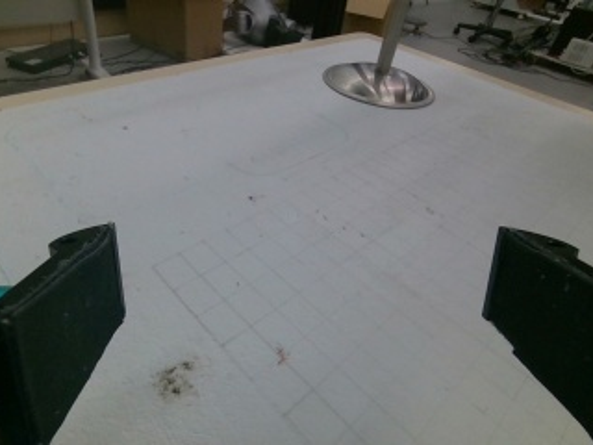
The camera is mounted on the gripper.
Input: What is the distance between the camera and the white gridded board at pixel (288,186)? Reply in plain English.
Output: The camera is separated from the white gridded board at pixel (288,186) by 33.8 centimeters.
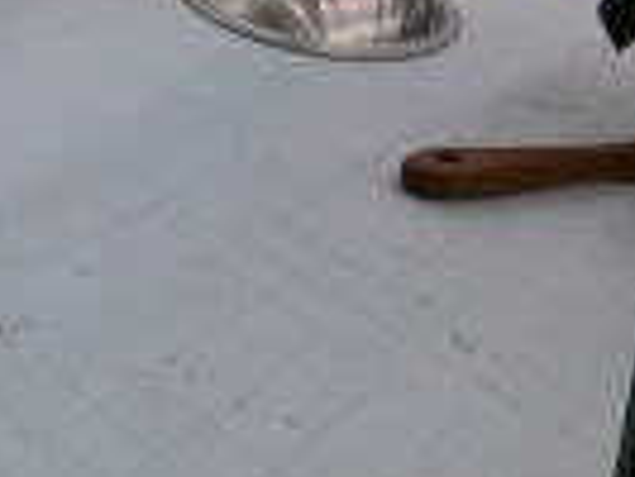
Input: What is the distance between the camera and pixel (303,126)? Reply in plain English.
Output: The camera is separated from pixel (303,126) by 44.9 centimeters.
